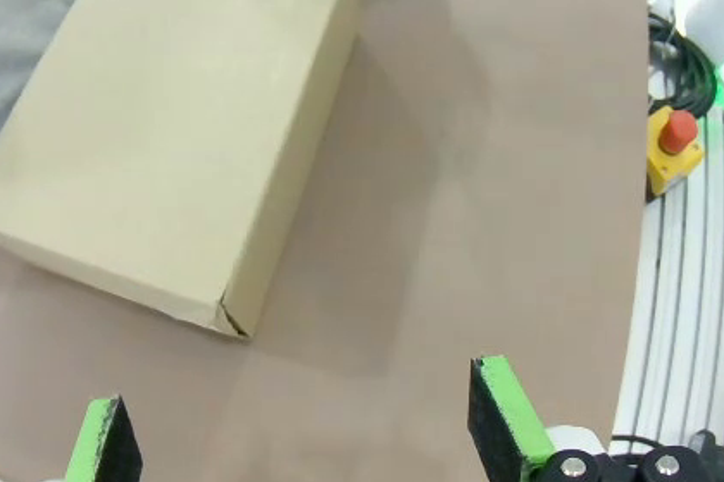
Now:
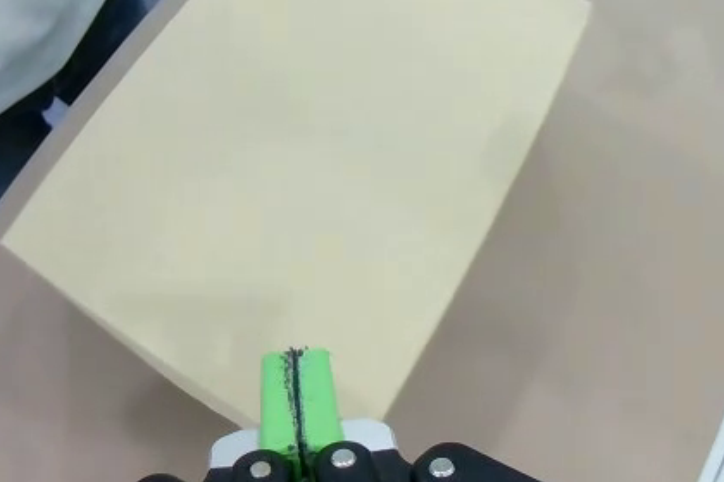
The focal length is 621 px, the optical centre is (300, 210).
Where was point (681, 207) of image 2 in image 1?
[534, 79]
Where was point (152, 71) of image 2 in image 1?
[51, 97]
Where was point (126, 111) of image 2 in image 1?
[39, 127]
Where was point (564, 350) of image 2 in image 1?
[451, 221]
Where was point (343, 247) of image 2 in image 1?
[195, 164]
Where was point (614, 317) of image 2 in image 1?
[492, 183]
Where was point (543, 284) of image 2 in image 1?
[415, 174]
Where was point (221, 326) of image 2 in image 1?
[121, 239]
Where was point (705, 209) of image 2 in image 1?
[561, 73]
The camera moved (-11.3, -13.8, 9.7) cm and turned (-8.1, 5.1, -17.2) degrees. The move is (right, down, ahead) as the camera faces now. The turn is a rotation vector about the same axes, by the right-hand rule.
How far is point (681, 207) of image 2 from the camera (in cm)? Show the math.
Match in image 1: (534, 79)
Lens distortion: too large to triangulate
Depth ≈ 47.2 cm
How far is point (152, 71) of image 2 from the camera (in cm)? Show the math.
Match in image 1: (51, 97)
Lens distortion: too large to triangulate
Depth ≈ 33.5 cm
